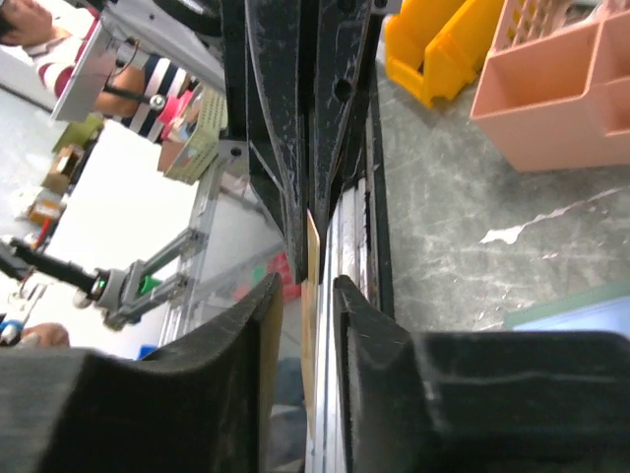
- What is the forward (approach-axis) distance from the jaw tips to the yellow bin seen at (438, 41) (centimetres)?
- about 33.0 centimetres
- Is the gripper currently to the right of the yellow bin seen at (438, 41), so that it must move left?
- no
